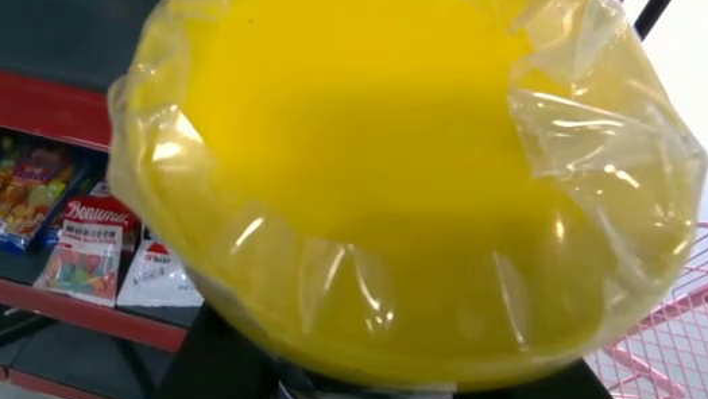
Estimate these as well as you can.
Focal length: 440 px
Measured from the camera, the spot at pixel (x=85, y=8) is 36.4 centimeters away.
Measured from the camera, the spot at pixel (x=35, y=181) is 69.3 centimeters away.
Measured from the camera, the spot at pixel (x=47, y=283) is 61.6 centimeters away.
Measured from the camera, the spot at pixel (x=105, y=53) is 32.4 centimeters away.
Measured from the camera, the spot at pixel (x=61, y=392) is 89.2 centimeters away.
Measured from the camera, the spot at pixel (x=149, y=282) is 62.4 centimeters away.
